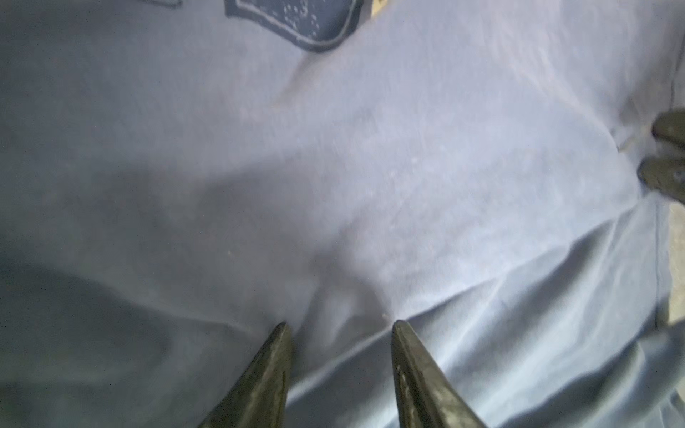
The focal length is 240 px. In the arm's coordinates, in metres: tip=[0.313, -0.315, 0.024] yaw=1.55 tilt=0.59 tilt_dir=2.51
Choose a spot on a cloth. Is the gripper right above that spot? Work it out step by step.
Cloth: at (241, 182)
Going straight down, the gripper lands at: (332, 335)
Offset right in the picture ~ -0.035 m
Offset up in the picture ~ 0.059 m
Picture right, in the arm's axes = (cos(yaw), sin(yaw)) = (cos(1.55), sin(1.55)) = (0.021, 1.000)
Picture up, in the arm's axes = (-sin(yaw), cos(yaw)) = (-1.000, 0.021)
Move = offset right * picture right + offset up * picture up = -0.035 * (0.021, 1.000) + 0.059 * (-1.000, 0.021) = (-0.060, -0.034) m
Target = tip + move = (0.313, -0.315) + (-0.060, -0.034) = (0.253, -0.349) m
Distance to move = sqrt((-0.060)**2 + (-0.034)**2) = 0.069 m
Lined up (within 0.02 m)? 0.069 >= 0.02, so no
